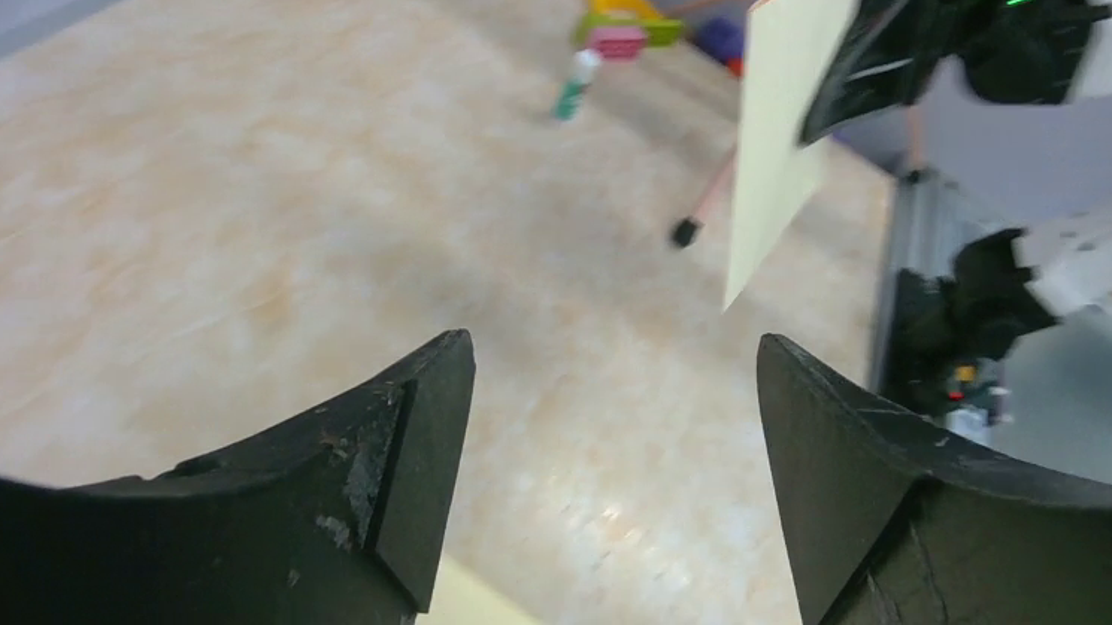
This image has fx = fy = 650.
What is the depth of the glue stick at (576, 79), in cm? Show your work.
Physical size ~ 7.4 cm
Edges: (557, 119), (592, 49)
Apparent size = sqrt((592 - 557)**2 + (119 - 49)**2) = 78 px
Depth = focal length * physical size / apparent size = 650 * 7.4 / 78 = 61.7 cm
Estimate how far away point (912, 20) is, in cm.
29.8
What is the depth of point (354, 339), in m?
0.436
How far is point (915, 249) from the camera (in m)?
0.735
